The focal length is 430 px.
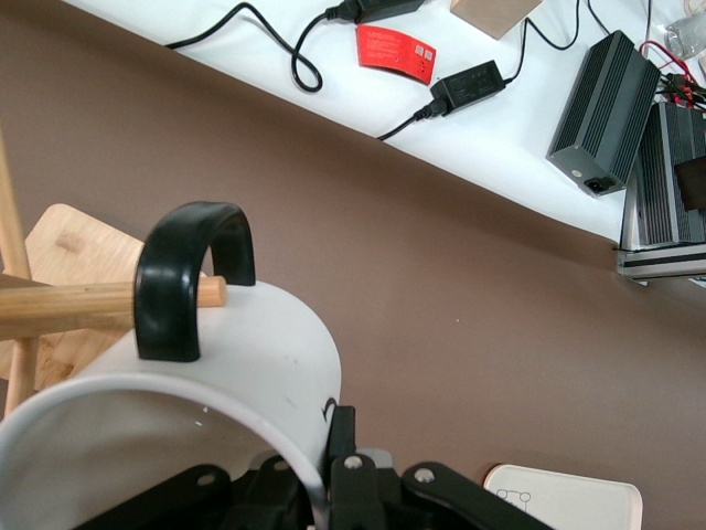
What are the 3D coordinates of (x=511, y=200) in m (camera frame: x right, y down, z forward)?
(0.234, -0.105, 0.644)

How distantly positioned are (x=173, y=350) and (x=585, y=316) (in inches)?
27.48

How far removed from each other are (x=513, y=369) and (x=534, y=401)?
60mm

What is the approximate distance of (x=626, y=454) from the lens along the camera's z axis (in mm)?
674

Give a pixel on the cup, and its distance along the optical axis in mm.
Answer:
(243, 364), 112 mm

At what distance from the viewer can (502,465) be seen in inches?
22.78

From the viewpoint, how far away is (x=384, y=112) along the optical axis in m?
0.58

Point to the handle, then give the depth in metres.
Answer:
(189, 265), 0.102 metres

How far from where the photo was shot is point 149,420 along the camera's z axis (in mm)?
153

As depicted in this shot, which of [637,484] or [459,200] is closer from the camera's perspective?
[459,200]

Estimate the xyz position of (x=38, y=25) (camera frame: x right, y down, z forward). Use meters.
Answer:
(-0.317, -0.242, 0.423)

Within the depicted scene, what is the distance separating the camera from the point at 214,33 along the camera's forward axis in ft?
1.63

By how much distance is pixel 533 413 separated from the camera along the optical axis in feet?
2.00

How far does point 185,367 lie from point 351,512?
0.167 ft

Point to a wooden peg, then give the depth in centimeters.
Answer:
[66,307], 14.1 centimeters

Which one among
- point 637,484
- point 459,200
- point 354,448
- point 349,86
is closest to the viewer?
point 354,448

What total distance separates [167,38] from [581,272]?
660 millimetres

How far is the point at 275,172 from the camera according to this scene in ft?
1.64

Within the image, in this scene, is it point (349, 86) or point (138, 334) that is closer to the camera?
point (138, 334)

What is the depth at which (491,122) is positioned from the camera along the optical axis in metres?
0.65
